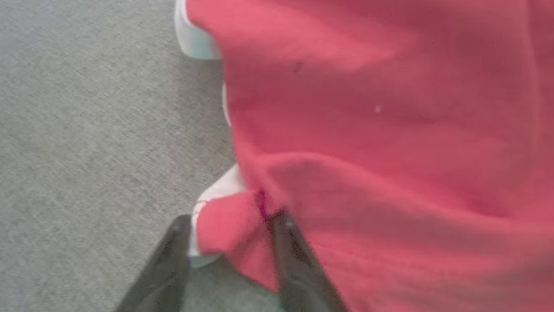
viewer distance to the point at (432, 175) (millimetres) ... 102
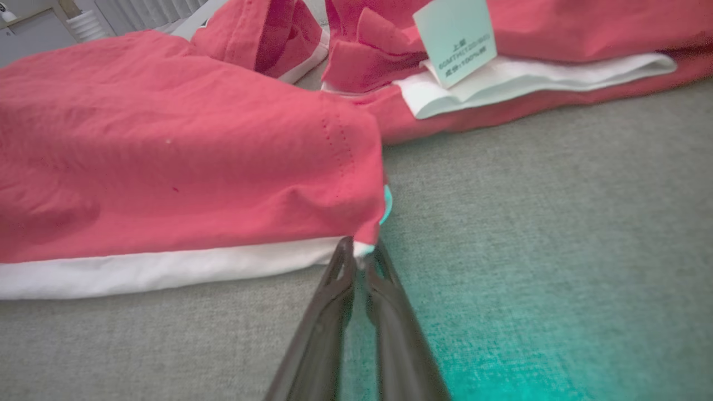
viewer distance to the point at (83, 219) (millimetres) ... 127
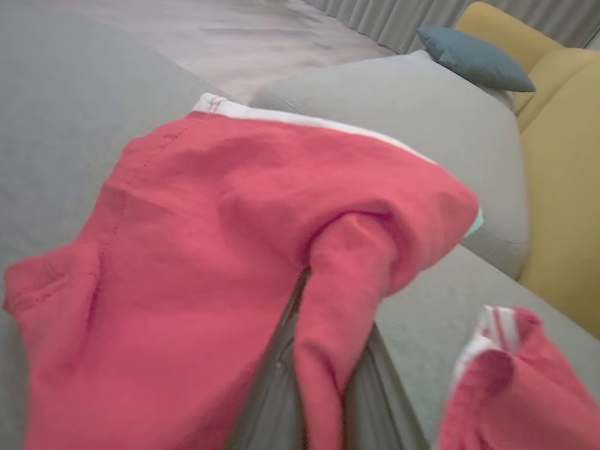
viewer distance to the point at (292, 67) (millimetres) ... 1754
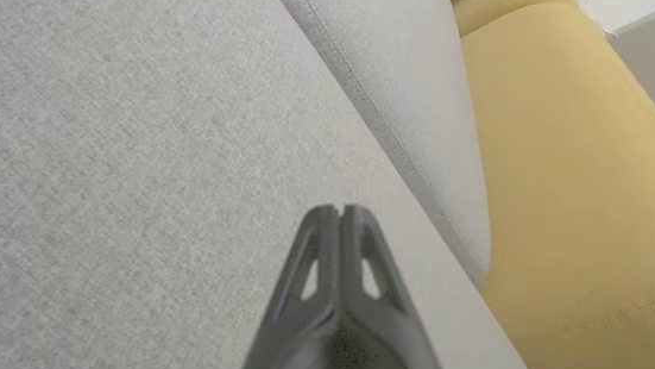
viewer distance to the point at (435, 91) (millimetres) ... 820
